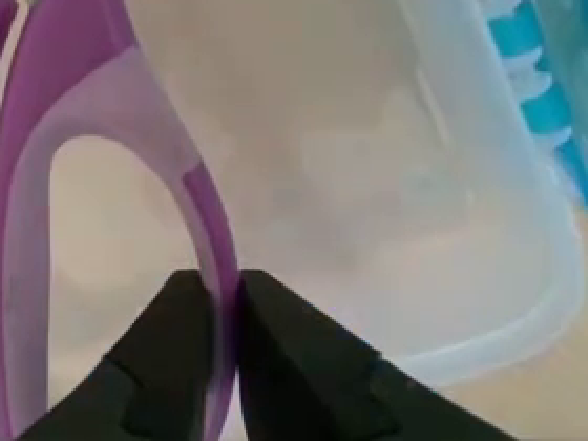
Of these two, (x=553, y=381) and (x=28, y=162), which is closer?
(x=28, y=162)

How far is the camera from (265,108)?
0.475 ft

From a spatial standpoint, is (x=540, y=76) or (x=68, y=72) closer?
(x=68, y=72)

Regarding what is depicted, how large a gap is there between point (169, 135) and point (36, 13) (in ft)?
0.068

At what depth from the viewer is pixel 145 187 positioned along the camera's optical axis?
0.152m

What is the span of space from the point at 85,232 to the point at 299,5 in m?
0.071

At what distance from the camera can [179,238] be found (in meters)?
0.158

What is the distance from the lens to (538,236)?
0.522 feet

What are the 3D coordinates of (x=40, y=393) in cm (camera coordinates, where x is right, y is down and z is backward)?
(-3.7, 2.6, -9.6)

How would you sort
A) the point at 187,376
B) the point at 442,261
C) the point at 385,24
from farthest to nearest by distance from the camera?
the point at 442,261, the point at 385,24, the point at 187,376

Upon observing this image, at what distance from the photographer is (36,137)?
0.077 m

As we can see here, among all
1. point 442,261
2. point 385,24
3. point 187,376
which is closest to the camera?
point 187,376

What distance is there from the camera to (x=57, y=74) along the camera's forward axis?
74 millimetres

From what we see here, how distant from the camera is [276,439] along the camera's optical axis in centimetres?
8.8

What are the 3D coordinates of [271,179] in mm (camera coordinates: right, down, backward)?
(-5, -9, -152)

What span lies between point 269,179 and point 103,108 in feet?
0.252

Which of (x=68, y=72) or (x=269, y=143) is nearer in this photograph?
(x=68, y=72)

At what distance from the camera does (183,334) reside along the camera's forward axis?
0.079 m

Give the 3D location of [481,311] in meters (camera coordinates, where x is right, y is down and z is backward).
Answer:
(0.041, 0.020, -0.166)

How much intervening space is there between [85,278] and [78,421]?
10.9cm

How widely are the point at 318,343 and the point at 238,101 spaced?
0.076 metres

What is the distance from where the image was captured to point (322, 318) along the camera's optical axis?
0.290 ft

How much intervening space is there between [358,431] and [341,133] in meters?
0.091
